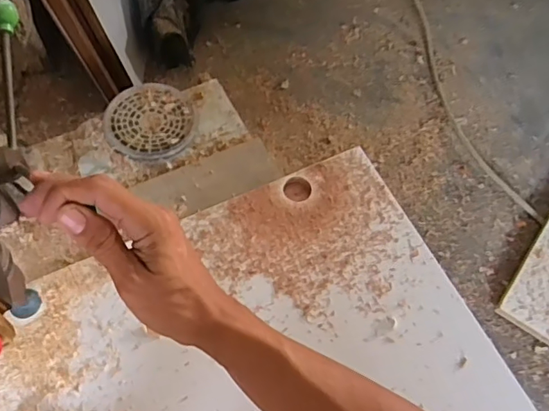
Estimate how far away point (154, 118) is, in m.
0.68
